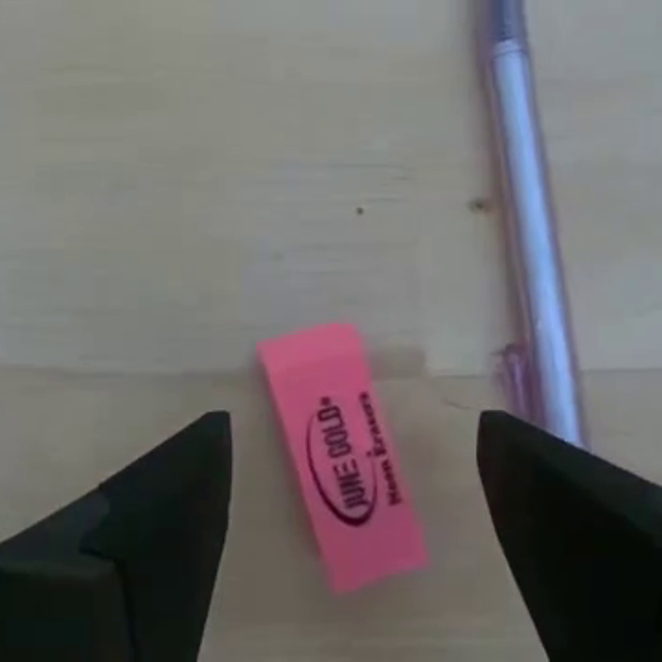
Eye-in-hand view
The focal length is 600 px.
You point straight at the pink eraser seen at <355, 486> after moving 0 millimetres left and 10 millimetres down.
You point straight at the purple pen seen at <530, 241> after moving 38 millimetres right and 31 millimetres up.
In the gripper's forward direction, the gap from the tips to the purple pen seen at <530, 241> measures 29 millimetres.
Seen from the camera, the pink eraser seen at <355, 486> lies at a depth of 114 millimetres.
